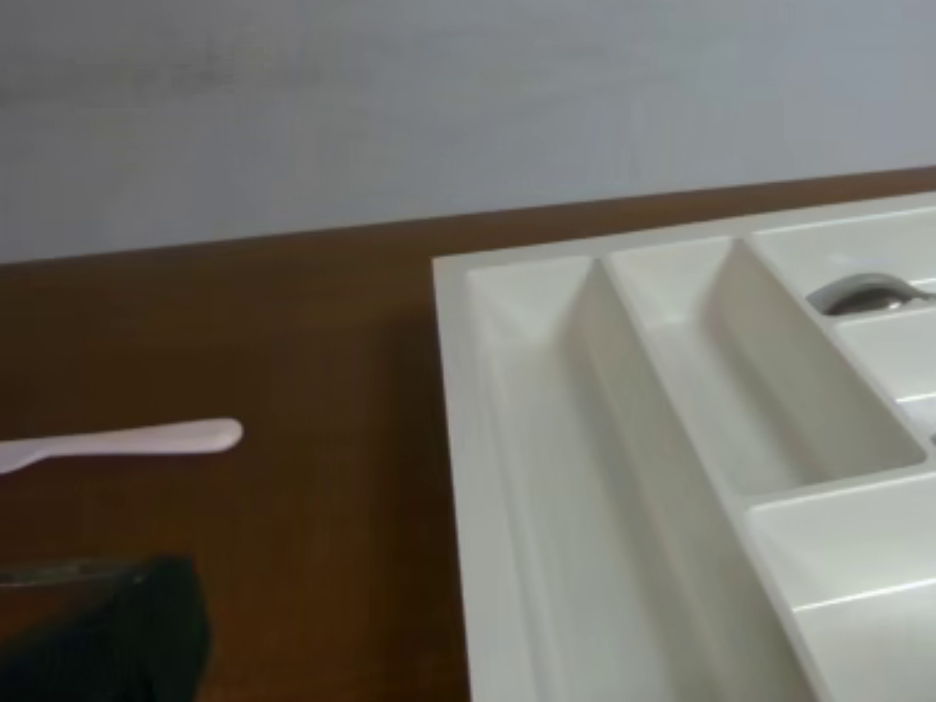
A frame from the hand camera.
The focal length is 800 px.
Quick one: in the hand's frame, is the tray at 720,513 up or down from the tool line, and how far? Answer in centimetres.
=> 11.0 down
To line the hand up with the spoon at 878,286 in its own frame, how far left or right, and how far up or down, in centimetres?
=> 16.9 to the right, 12.2 down
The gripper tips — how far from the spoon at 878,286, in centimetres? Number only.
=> 41.3
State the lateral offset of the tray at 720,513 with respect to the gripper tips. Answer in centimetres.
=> 4.5 to the right
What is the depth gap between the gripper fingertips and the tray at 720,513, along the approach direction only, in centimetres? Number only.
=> 14.3
